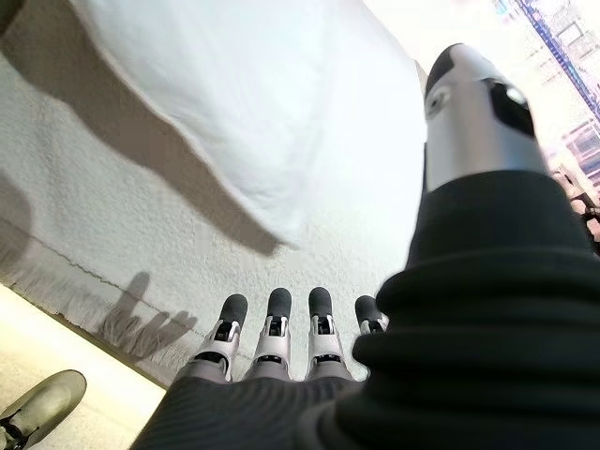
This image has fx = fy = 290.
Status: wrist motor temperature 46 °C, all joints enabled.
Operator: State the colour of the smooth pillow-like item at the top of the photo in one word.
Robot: White
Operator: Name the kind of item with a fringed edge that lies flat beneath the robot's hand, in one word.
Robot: Rug
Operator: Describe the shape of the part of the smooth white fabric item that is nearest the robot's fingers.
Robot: A pointed corner
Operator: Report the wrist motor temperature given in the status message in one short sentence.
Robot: The wrist motor temperature is 46 °C.
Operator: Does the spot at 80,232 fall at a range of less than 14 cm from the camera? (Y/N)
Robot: N
